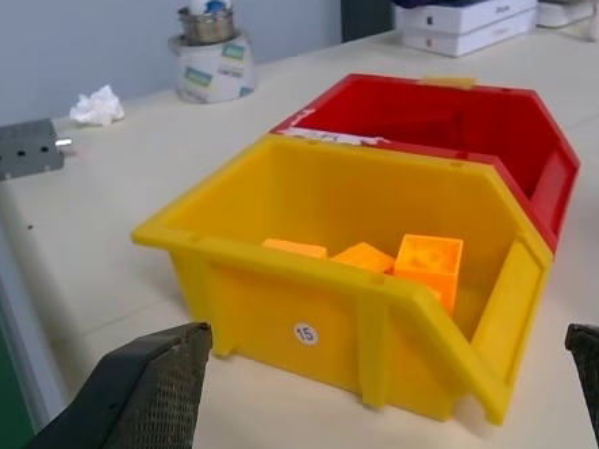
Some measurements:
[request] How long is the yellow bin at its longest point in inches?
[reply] 7.5 inches.
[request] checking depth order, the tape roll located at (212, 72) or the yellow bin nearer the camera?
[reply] The yellow bin.
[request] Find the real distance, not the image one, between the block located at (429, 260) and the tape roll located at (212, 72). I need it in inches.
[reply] 16.9 inches.
